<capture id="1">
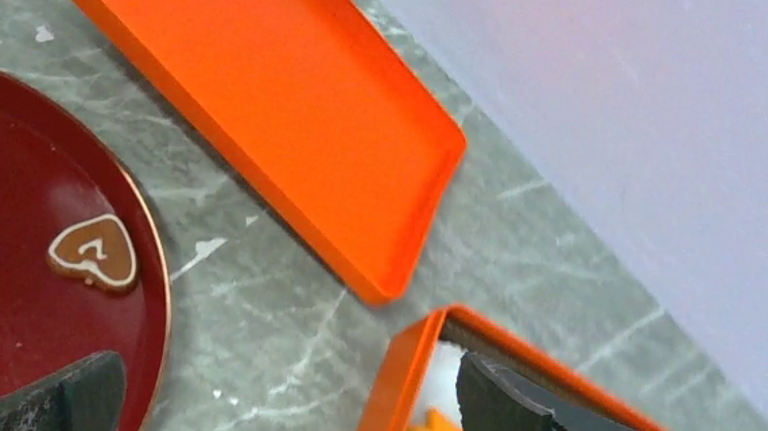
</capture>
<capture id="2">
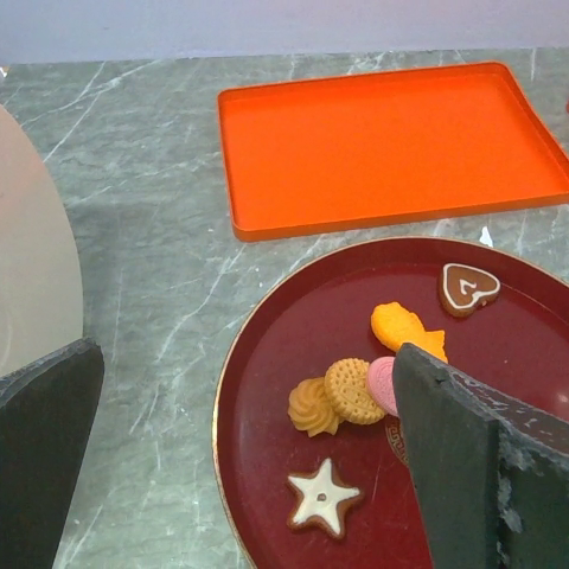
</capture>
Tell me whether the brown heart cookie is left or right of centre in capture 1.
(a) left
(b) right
a
